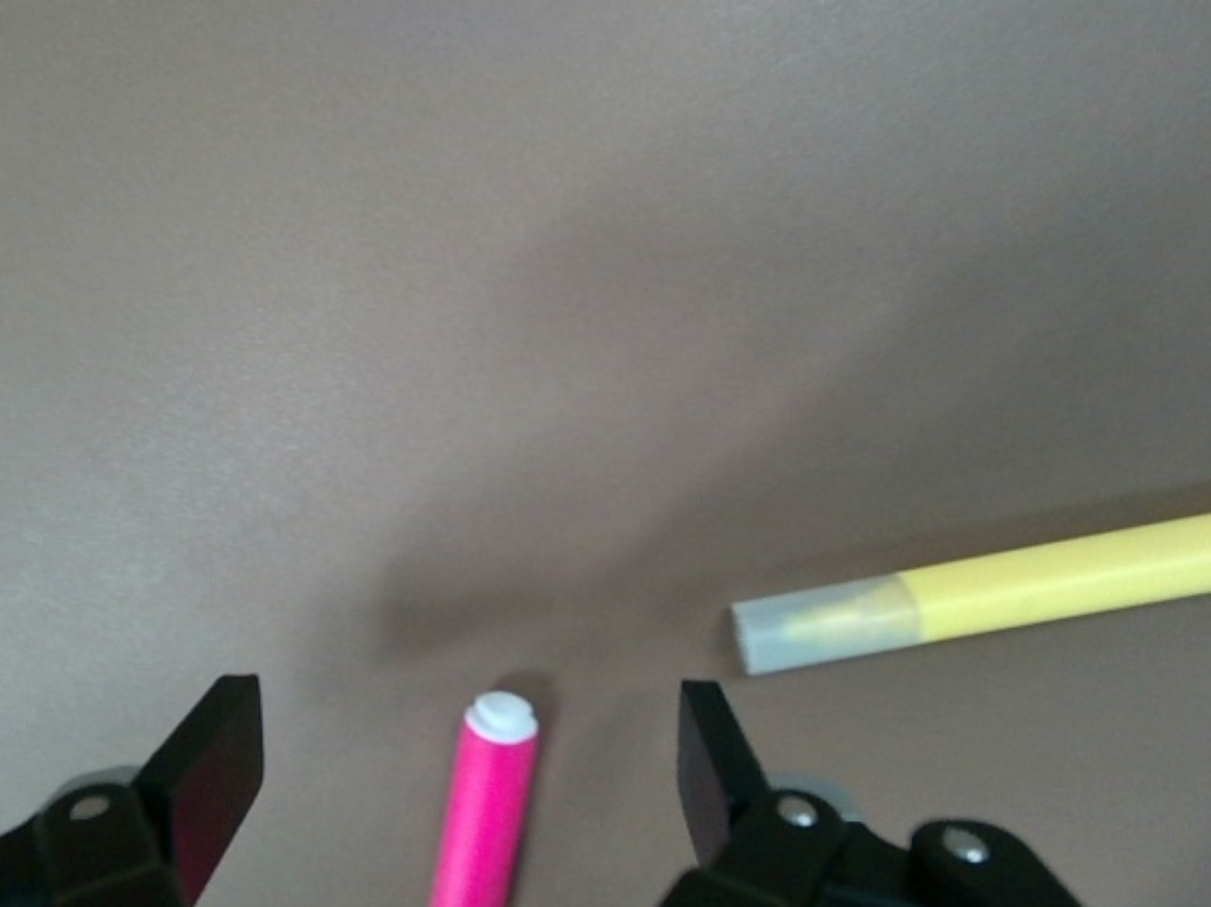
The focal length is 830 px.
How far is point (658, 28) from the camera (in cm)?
17.4
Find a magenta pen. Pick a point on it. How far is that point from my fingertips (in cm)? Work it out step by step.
Where the fingertips would meet: pixel (478, 709), depth ≈ 16.4 cm
Magenta pen: pixel (490, 809), depth ≈ 17.6 cm
Forward = object depth - fingertip depth = 17.6 - 16.4 = 1.2 cm
Right of the fingertips ≈ 0.2 cm
Down from the fingertips ≈ 2.6 cm
Distance = √(forward² + right² + down²) = √(1.2² + 0.2² + 2.6²) = 2.9 cm
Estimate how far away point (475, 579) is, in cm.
18.3
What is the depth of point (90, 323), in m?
0.18
